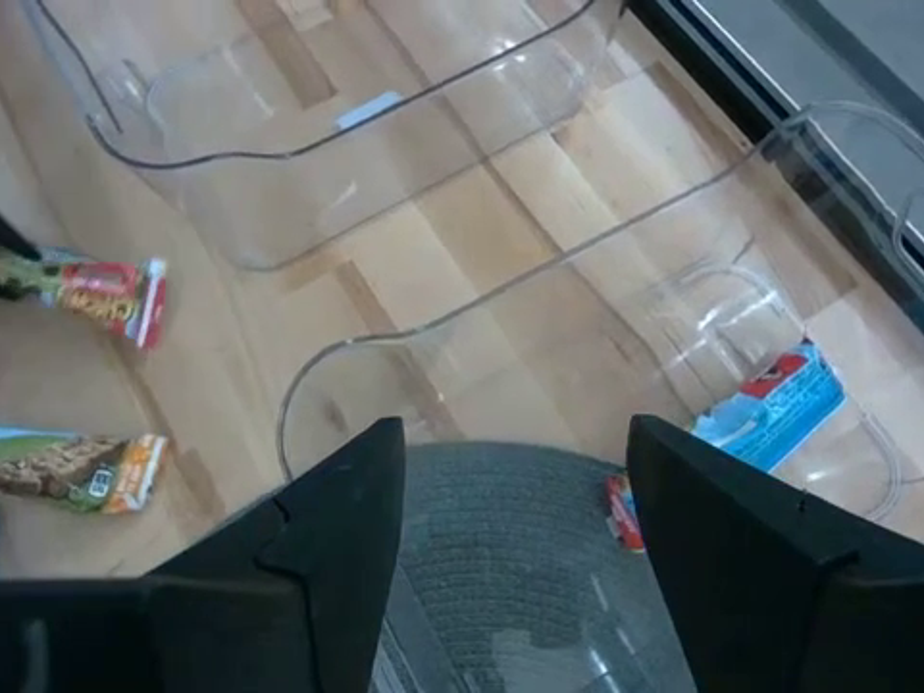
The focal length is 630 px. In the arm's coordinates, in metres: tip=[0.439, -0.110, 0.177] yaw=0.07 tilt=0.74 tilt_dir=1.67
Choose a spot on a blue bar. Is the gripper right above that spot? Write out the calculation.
Blue bar: pixel (782, 403)
Spot straight below the gripper: (505, 536)
Offset right in the picture ≈ 0.123 m
Offset up in the picture ≈ 0.055 m
Picture right, in the arm's axes = (cos(yaw), sin(yaw)) = (cos(0.07), sin(0.07)) = (0.998, 0.070)
Picture up, in the arm's axes = (-sin(yaw), cos(yaw)) = (-0.070, 0.998)
Move = offset right × picture right + offset up × picture up = 0.123 × (0.998, 0.070) + 0.055 × (-0.070, 0.998) = (0.119, 0.064) m
Target = tip + move = (0.439, -0.110) + (0.119, 0.064) = (0.558, -0.046) m
Distance to move = √(0.119² + 0.064²) = 0.135 m
Lined up (within 0.02 m)? 0.135 ≥ 0.02, so no
